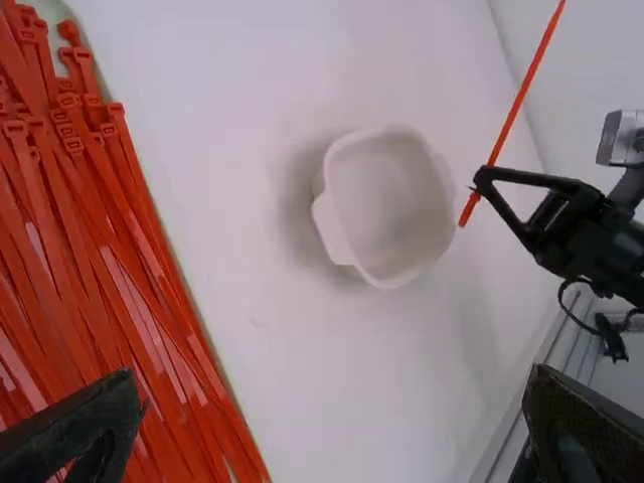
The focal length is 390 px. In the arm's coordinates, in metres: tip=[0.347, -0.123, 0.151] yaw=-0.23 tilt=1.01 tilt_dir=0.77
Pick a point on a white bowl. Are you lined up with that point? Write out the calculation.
White bowl: at (383, 186)
Spot straight below the gripper: (123, 384)
Offset right in the picture ≈ 0.234 m
Offset up in the picture ≈ 0.207 m
Picture right, in the arm's axes = (cos(yaw), sin(yaw)) = (cos(-0.23), sin(-0.23)) = (0.974, -0.228)
Picture up, in the arm's axes = (-sin(yaw), cos(yaw)) = (0.228, 0.974)
Move = offset right × picture right + offset up × picture up = 0.234 × (0.974, -0.228) + 0.207 × (0.228, 0.974) = (0.275, 0.148) m
Target = tip + move = (0.347, -0.123) + (0.275, 0.148) = (0.622, 0.025) m
Distance to move = √(0.275² + 0.148²) = 0.312 m
Lined up (within 0.02 m)? 0.312 ≥ 0.02, so no
